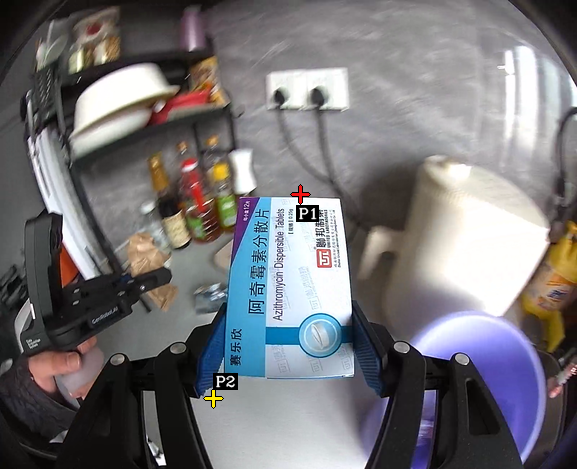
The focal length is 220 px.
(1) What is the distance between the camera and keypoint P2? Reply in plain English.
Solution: The z-distance from the camera to keypoint P2 is 0.254m.
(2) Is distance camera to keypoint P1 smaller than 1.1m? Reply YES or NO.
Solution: YES
